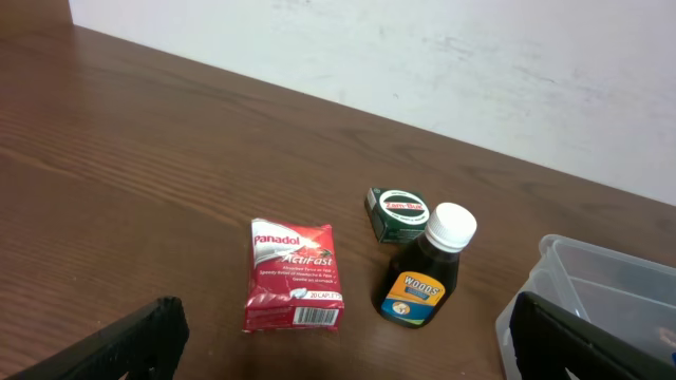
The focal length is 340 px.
<question>To reach the red Panadol pack, does the container at pixel (611, 286) need to go left or right, judging by the image?</question>
<answer>left</answer>
<question>Which way across the photo must the red Panadol pack be dragged so that it reaches the small green box at pixel (397, 210)? Answer right or left.</question>
<answer>right</answer>
<question>Ignoring left and right, is the container at pixel (611, 286) up or down from the small green box at pixel (397, 210) in the picture?</question>
<answer>down</answer>
<question>Depth from the camera, the small green box at pixel (397, 210) as reference: is the red Panadol pack closer or farther?</question>
<answer>closer</answer>
<question>If someone slid the small green box at pixel (397, 210) over to the red Panadol pack, would it travel up or down in the frame?</question>
<answer>down</answer>
